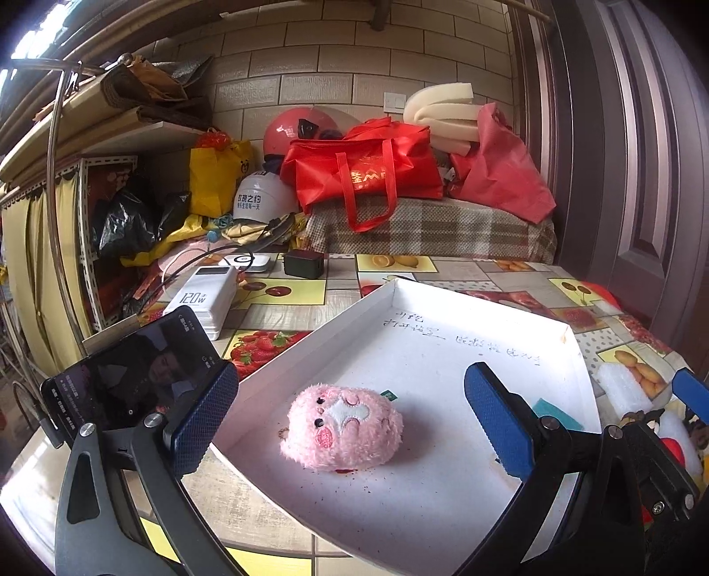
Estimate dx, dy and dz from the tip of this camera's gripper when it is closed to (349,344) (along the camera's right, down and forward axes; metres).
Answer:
(-0.001, 0.022, 0.155)

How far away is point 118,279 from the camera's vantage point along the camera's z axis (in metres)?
0.729

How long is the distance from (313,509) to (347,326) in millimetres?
184

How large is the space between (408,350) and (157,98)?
0.932 metres

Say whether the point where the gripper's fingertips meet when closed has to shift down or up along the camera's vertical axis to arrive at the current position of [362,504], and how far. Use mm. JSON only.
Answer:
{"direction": "down", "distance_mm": 94}

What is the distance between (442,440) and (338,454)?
0.087 metres

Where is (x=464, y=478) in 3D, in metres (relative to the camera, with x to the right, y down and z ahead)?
(0.076, 0.126, 0.141)

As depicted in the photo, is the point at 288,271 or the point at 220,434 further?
the point at 288,271

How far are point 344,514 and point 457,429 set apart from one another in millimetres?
109

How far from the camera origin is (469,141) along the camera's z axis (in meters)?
0.687

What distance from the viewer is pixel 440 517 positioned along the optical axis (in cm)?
11.6

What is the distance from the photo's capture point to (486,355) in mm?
273

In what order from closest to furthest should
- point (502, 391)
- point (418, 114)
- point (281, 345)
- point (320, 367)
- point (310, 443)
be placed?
point (502, 391), point (310, 443), point (320, 367), point (281, 345), point (418, 114)

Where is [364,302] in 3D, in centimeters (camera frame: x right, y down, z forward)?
(1.5, 1.3, 30.6)

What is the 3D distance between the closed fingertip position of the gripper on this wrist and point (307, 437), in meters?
0.055

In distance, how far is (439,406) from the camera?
0.679 ft

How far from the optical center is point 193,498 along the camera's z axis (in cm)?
11.4

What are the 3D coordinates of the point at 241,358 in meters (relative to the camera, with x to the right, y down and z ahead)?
(-0.112, 0.069, 0.257)

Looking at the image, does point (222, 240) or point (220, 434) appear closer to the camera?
point (220, 434)

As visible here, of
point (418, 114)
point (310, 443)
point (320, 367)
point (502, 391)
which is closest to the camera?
point (502, 391)

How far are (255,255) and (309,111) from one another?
19.82 inches

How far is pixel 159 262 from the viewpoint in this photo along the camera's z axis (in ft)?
2.386

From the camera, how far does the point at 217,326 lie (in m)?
0.283

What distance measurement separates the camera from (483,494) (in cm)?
12.6

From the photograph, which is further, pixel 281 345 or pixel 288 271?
pixel 288 271

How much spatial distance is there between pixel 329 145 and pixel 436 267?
40.2cm

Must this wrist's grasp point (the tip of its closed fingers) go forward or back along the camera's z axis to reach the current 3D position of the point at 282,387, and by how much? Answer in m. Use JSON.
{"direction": "forward", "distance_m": 0.073}
